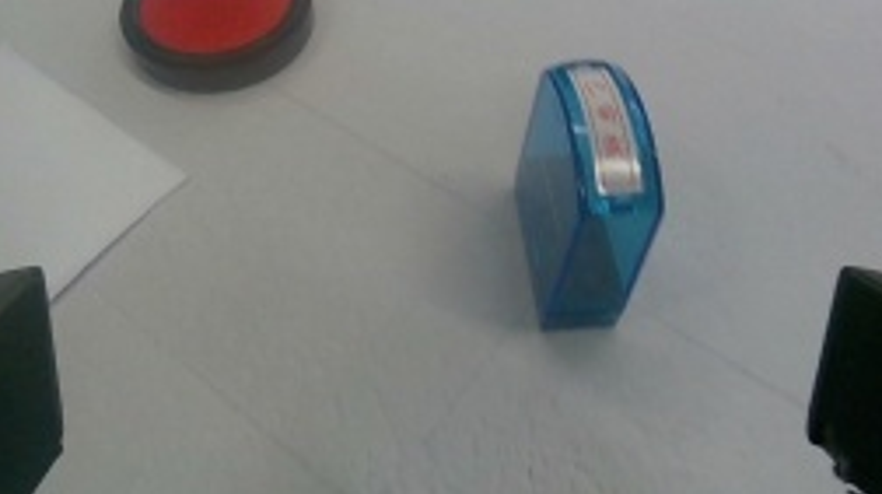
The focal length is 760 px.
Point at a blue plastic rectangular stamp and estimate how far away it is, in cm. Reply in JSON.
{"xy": [589, 187], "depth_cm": 16.8}
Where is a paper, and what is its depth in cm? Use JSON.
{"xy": [5, 183], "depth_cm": 25.1}
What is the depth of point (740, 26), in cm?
26.7
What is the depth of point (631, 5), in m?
0.276
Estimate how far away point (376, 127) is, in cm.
25.3
